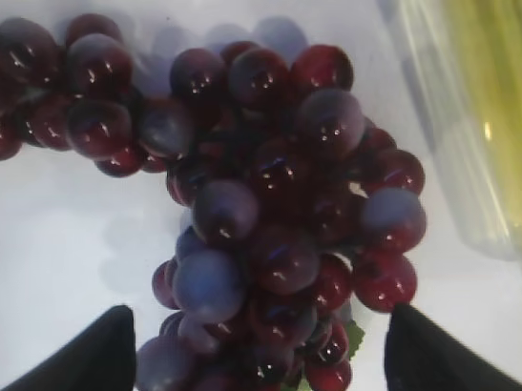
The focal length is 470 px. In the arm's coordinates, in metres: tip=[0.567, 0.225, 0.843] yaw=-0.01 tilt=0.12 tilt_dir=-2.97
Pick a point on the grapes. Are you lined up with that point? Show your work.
Grapes: pixel (260, 230)
Going straight down, the gripper lands at: (262, 321)
Error right in the picture ≈ -0.001 m
Error up in the picture ≈ 0.024 m
Picture right, in the arm's axes = (cos(yaw), sin(yaw)) = (cos(-0.01), sin(-0.01)) = (1.000, -0.010)
Picture up, in the arm's axes = (-sin(yaw), cos(yaw)) = (0.010, 1.000)
Move = error right × picture right + error up × picture up = -0.001 × (1.000, -0.010) + 0.024 × (0.010, 1.000) = (-0.001, 0.024) m
Goal = tip + move = (0.567, 0.225) + (-0.001, 0.024) = (0.566, 0.249) m
Distance to move = √((-0.001)² + 0.024²) = 0.024 m
Lined up (within 0.02 m)? 0.024 ≥ 0.02, so no
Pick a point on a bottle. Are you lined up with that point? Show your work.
Bottle: pixel (479, 125)
Going straight down, the gripper lands at: (262, 321)
Error right in the picture ≈ 0.071 m
Error up in the picture ≈ 0.041 m
Picture right, in the arm's axes = (cos(yaw), sin(yaw)) = (cos(-0.01), sin(-0.01)) = (1.000, -0.010)
Picture up, in the arm's axes = (-sin(yaw), cos(yaw)) = (0.010, 1.000)
Move = error right × picture right + error up × picture up = 0.071 × (1.000, -0.010) + 0.041 × (0.010, 1.000) = (0.071, 0.040) m
Goal = tip + move = (0.567, 0.225) + (0.071, 0.040) = (0.638, 0.265) m
Distance to move = √(0.071² + 0.040²) = 0.081 m
Lined up (within 0.02 m)? 0.081 ≥ 0.02, so no
